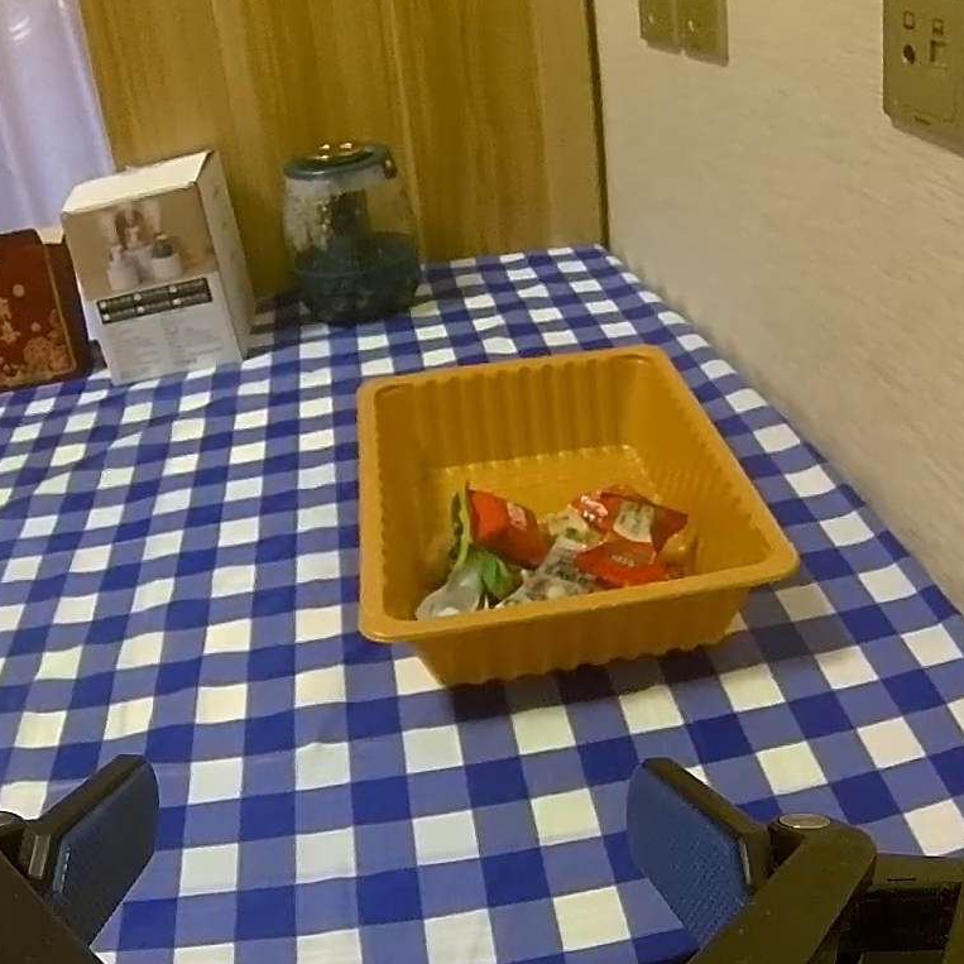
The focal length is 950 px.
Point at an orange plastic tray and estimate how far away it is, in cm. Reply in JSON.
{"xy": [538, 432], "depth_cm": 65.4}
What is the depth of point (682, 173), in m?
0.756
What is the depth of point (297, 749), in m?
0.471
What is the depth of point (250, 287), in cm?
95.7
